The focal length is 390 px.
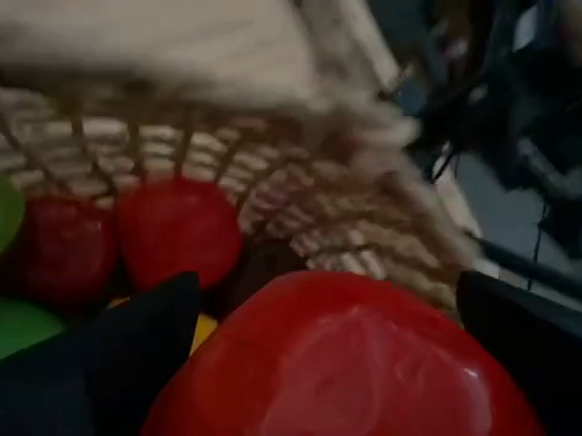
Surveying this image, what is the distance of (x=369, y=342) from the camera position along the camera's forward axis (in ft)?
0.209

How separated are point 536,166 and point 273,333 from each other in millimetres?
337

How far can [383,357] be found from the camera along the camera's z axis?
2.43 inches

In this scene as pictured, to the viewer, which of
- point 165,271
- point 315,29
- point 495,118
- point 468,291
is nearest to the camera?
point 468,291

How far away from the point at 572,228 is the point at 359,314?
1.103ft

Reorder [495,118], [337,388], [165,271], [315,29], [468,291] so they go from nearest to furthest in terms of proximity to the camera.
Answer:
[337,388] < [468,291] < [165,271] < [495,118] < [315,29]

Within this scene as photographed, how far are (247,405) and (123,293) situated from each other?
0.172 m

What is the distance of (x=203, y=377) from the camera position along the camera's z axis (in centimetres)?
6.6

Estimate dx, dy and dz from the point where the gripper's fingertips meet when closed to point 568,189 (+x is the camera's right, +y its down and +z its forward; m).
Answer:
(0.225, -0.045, 0.220)

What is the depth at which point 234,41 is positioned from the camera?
422 mm

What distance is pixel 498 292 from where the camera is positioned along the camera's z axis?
8.7cm

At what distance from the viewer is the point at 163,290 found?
8.9cm

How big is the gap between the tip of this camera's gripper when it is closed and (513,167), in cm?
25.6

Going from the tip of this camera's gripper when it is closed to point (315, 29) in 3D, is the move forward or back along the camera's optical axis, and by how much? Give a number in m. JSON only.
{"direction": "forward", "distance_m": 0.417}

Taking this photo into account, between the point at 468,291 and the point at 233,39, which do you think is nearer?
the point at 468,291

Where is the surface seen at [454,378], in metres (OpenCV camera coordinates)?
(0.027, 0.026, 0.063)

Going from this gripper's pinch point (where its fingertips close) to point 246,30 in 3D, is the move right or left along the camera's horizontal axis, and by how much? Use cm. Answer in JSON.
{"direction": "left", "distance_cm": 6.2}

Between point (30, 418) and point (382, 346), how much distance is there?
49 millimetres

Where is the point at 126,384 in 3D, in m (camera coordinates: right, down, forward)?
(-0.029, 0.030, 0.070)

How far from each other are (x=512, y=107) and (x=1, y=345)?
35.2cm

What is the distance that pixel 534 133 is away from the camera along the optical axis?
1.032ft

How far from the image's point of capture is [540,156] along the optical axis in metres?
0.324

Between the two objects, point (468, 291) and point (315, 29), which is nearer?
point (468, 291)

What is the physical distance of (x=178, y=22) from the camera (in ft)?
1.233

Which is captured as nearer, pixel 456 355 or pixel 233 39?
pixel 456 355

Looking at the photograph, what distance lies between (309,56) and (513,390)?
0.504 meters

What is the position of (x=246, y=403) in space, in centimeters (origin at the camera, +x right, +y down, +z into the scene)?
(-0.7, 2.9, 6.1)
